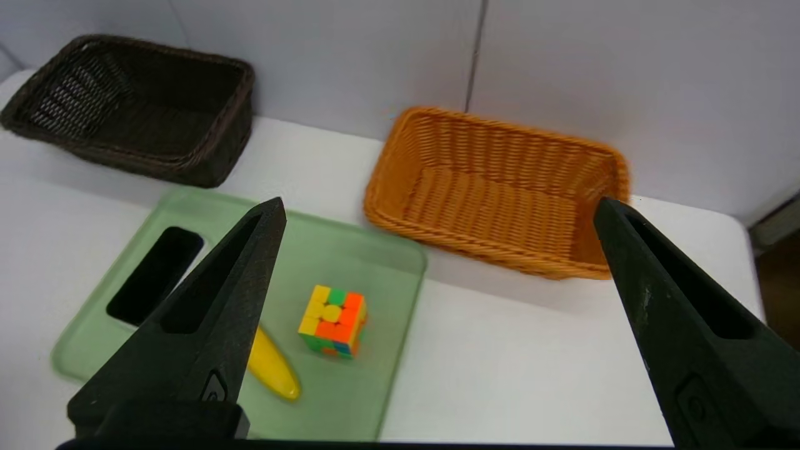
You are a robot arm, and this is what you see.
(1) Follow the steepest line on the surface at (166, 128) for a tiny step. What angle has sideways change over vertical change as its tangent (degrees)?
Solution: approximately 88°
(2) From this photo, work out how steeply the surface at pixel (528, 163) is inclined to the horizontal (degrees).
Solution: approximately 76°
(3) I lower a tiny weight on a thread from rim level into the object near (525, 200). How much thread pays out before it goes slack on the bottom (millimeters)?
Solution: approximately 80 mm
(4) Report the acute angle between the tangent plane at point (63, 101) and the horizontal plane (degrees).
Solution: approximately 79°
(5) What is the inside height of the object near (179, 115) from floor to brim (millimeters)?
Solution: approximately 104 mm
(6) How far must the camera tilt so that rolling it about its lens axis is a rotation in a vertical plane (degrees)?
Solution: approximately 56°
